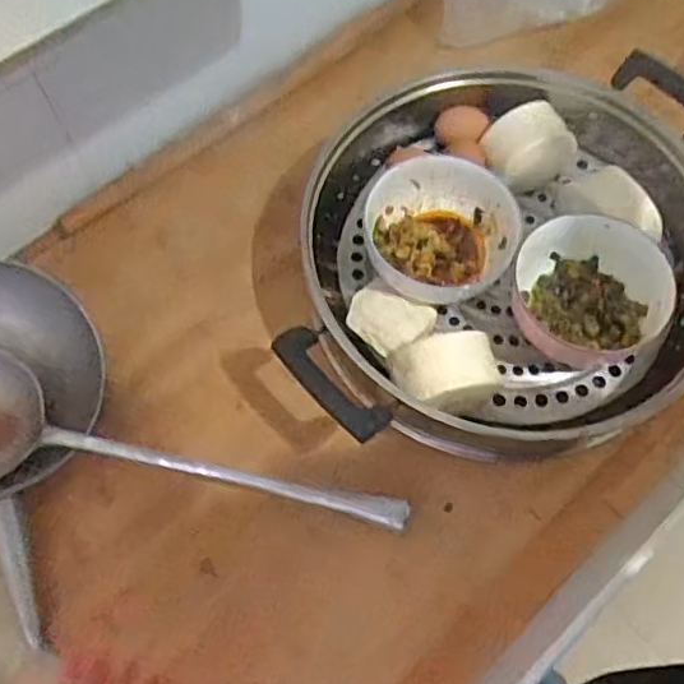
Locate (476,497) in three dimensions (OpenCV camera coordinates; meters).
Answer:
(0.116, 0.133, 0.616)

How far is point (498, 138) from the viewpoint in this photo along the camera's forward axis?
2.299 ft

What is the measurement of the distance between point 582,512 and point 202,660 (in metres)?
0.335

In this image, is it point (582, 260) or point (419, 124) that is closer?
point (582, 260)

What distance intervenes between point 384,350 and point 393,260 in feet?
0.294

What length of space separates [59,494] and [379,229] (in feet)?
1.179

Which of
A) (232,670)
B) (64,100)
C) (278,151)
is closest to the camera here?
(232,670)

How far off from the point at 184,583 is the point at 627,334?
435 mm

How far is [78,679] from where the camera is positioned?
55.5cm

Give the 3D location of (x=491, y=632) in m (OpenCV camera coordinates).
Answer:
(0.121, 0.234, 0.579)

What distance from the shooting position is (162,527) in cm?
60.9

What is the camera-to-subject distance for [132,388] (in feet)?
2.154

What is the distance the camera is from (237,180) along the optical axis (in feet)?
2.423

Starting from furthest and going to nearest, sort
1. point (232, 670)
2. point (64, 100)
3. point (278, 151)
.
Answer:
point (278, 151)
point (64, 100)
point (232, 670)

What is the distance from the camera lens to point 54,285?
61.8cm

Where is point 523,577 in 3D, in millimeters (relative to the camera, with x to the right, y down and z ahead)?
(151, 196, 597)

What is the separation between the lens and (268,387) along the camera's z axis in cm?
65.3

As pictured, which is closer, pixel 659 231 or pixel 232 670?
pixel 232 670

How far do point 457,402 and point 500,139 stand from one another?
284mm

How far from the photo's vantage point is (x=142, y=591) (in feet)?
1.927

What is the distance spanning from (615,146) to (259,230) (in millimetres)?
378

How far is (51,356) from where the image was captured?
0.630 meters

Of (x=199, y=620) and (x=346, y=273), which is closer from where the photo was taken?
(x=199, y=620)
